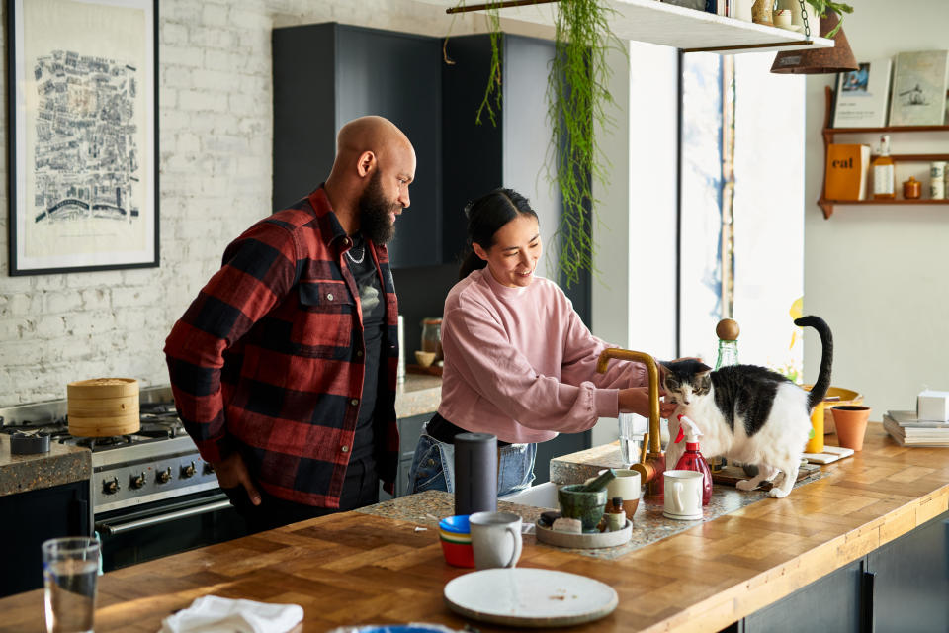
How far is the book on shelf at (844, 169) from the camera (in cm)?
503.5
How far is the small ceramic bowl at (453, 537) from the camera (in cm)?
193.8
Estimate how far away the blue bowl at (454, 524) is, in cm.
197.0
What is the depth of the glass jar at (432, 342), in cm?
489.1
